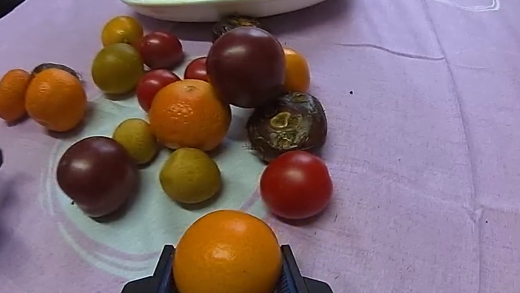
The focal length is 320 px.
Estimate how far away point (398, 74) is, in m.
0.20
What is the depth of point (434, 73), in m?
0.20
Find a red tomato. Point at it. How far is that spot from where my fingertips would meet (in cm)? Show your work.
Where the fingertips would meet: pixel (230, 262), depth ≈ 12.9 cm
Red tomato: pixel (294, 185), depth ≈ 12.9 cm
Ahead = object depth - fingertip depth = 12.9 - 12.9 = 0.0 cm
Right of the fingertips ≈ 2.6 cm
Down from the fingertips ≈ -3.1 cm
Total distance = sqrt(ahead^2 + right^2 + down^2) = sqrt(0.0^2 + 2.6^2 + (-3.1)^2) = 4.0 cm
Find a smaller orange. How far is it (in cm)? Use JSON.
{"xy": [9, 95], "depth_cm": 20.9}
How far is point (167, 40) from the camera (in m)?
0.22
